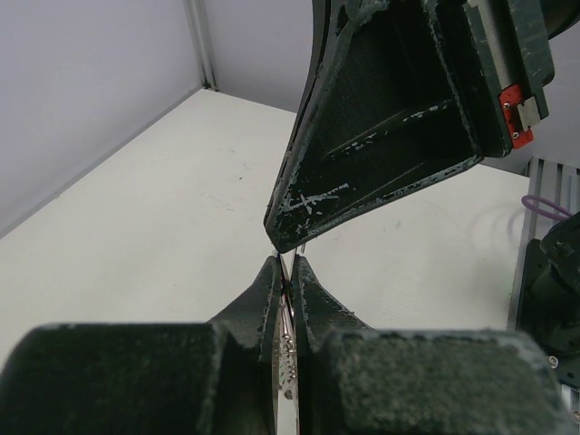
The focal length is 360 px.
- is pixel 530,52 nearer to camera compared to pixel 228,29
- Yes.
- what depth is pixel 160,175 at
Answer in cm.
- Approximately 63 cm.
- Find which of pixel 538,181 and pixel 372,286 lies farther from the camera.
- Pixel 538,181.
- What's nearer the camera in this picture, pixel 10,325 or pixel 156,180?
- Pixel 10,325.
